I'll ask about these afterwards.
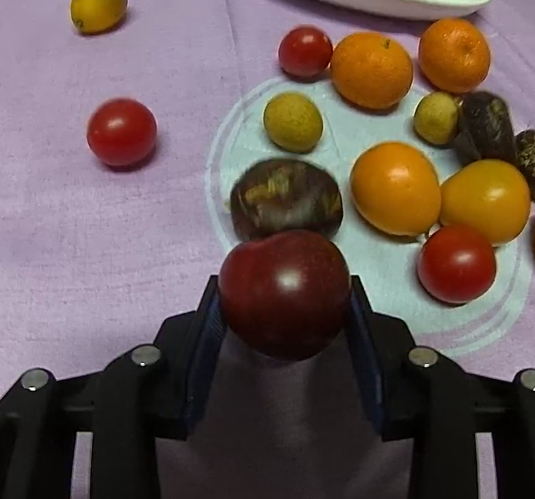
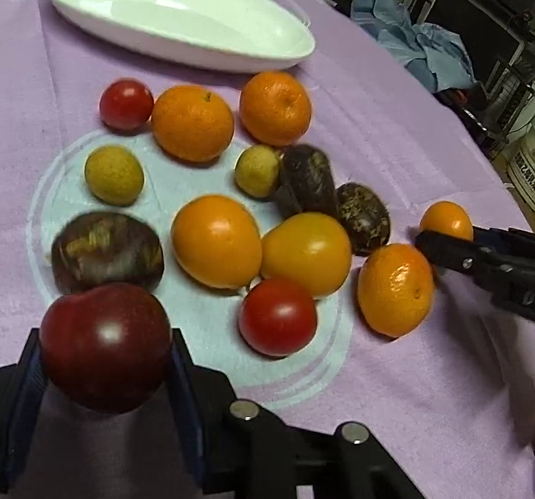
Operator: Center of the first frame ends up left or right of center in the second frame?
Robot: left
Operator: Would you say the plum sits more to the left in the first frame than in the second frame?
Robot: no
